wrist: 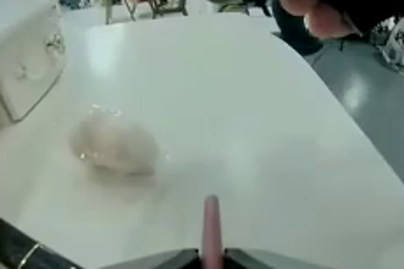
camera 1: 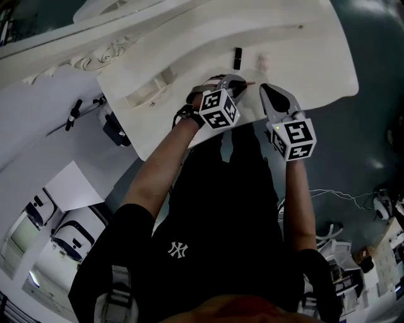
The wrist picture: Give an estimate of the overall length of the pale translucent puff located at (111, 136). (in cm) About 5.5 cm
